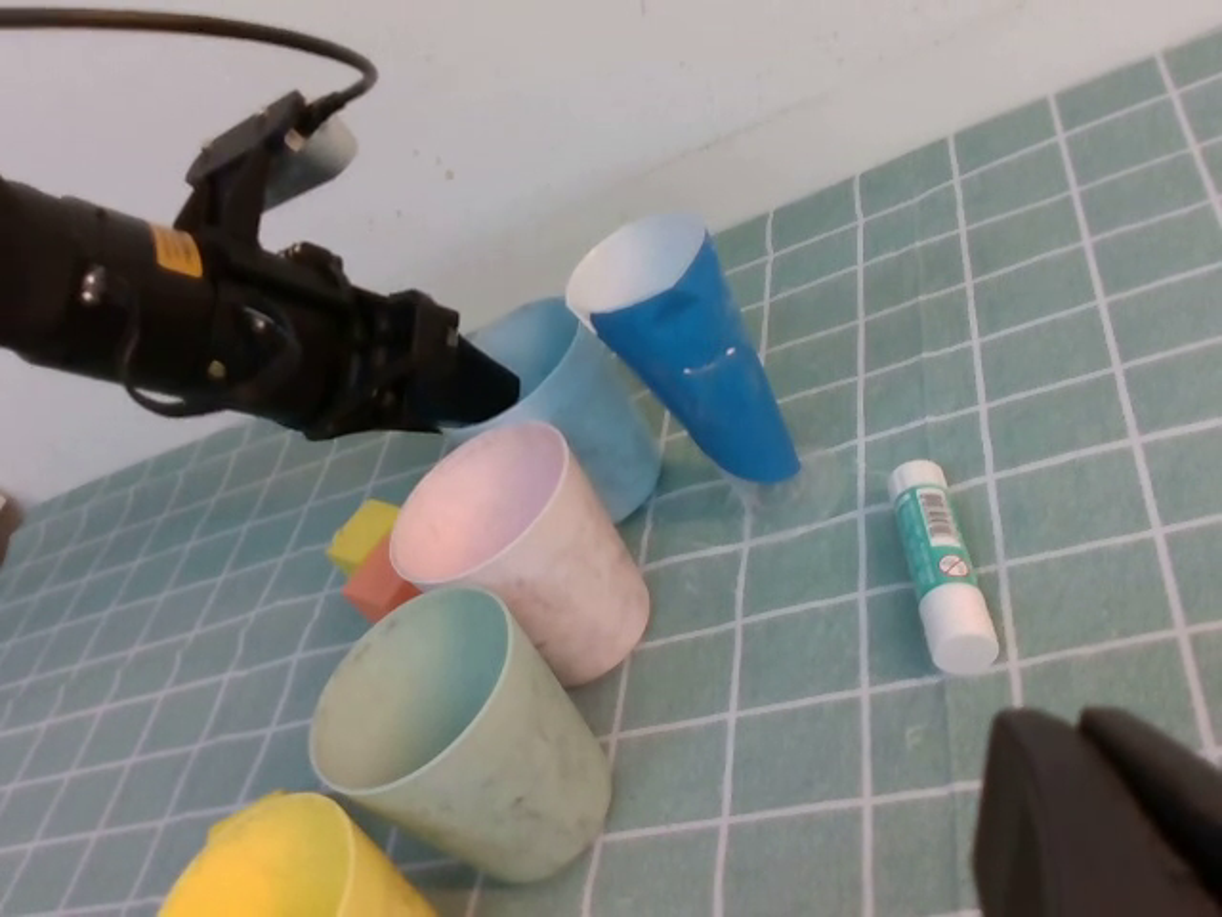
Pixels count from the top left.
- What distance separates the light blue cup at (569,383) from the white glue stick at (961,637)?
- approx. 7.0 inches
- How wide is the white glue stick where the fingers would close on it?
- approx. 0.7 inches
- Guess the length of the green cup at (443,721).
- approx. 4.1 inches
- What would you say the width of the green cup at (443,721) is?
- approx. 2.8 inches
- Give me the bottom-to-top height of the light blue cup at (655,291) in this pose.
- approx. 4.9 inches
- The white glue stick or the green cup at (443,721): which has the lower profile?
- the white glue stick
